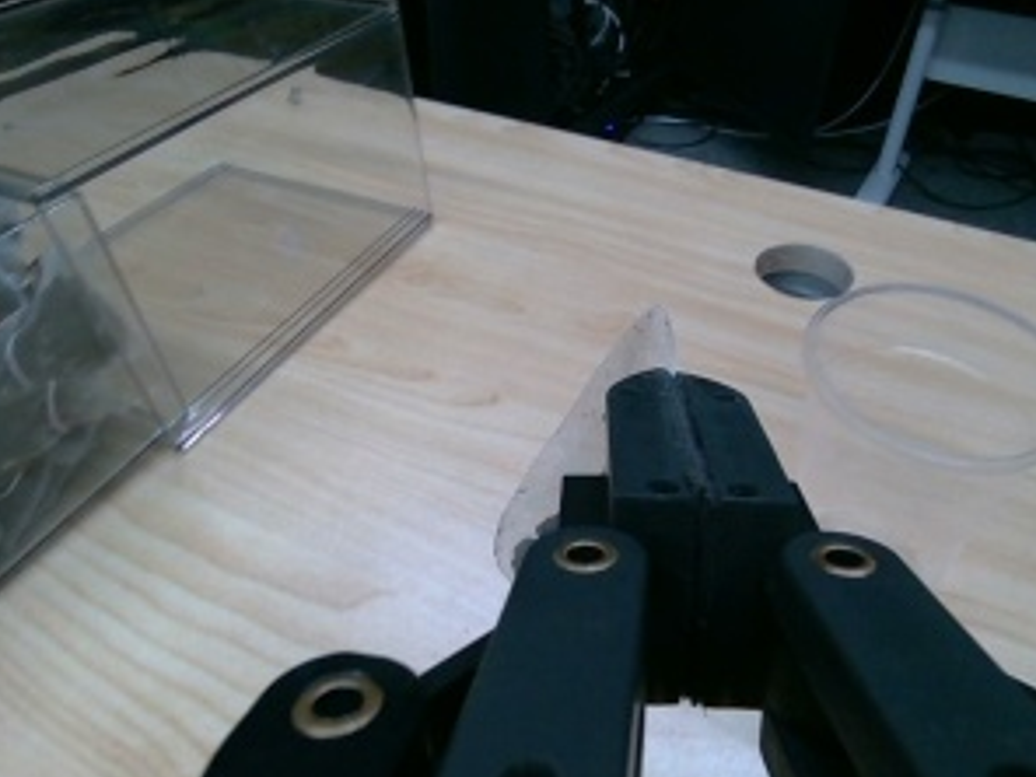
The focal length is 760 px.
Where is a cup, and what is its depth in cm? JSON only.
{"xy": [946, 404], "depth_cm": 22.0}
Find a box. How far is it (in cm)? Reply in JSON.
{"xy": [148, 190], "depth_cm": 24.8}
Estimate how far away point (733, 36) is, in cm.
159.4
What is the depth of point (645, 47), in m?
1.80
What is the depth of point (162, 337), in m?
0.27
